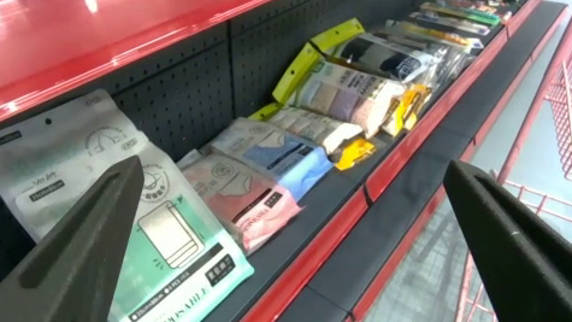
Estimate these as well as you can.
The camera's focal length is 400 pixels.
less depth (point 452,124 vs point 248,221): point 248,221
camera range to point 435,99: 88.4 cm
estimated depth of point 425,161: 132.9 cm
point 405,223 z distance from camera: 112.4 cm
camera-to-point 508,89 distance: 162.5 cm
camera depth of point 211,192: 59.5 cm
point 248,221 to point 435,99 straight line: 54.9 cm
straight-line distance point 425,161 to point 405,223: 29.8 cm
